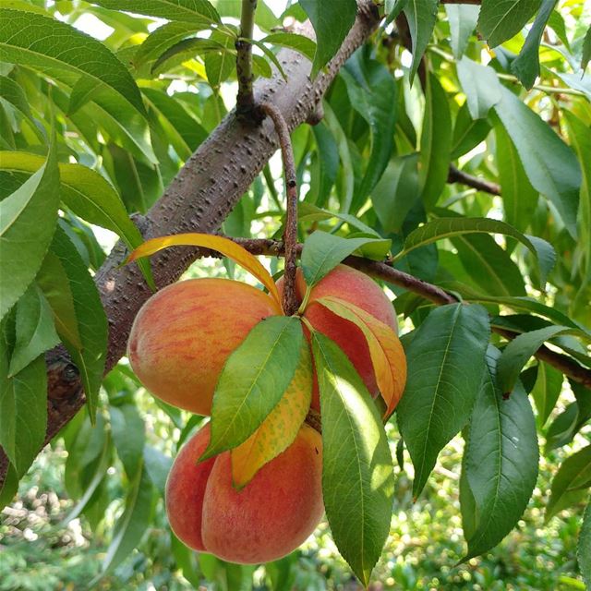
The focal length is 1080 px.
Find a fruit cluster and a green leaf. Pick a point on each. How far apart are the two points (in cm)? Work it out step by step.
Fruit cluster: pixel (189, 381), depth ≈ 47.4 cm
Green leaf: pixel (353, 460), depth ≈ 43.5 cm
Gap in the image plane ≈ 7.5 cm
Depth gap = 47.4 − 43.5 = 3.9 cm
Distance = √(gap in the image plane² + depth gap²) = √(7.5² + 3.9²) = 8.5 cm
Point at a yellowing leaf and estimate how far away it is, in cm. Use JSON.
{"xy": [213, 246], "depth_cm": 48.8}
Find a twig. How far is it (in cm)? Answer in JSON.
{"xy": [290, 206], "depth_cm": 50.6}
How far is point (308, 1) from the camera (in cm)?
45.2
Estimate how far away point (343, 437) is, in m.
0.440
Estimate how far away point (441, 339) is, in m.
0.536
